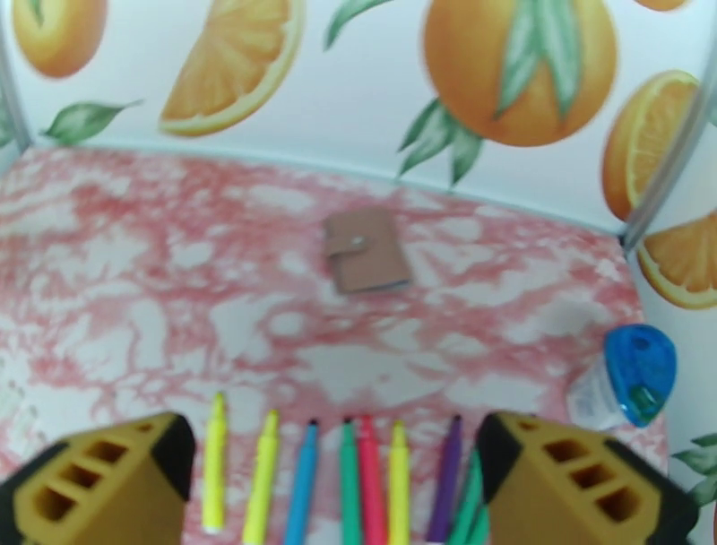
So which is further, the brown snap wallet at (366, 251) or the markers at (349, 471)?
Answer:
brown snap wallet
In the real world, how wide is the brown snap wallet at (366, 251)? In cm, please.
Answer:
8.0
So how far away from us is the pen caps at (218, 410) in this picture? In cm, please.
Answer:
28.0
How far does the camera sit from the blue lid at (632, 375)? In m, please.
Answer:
0.217
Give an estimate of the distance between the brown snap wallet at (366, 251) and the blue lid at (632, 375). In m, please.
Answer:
0.291
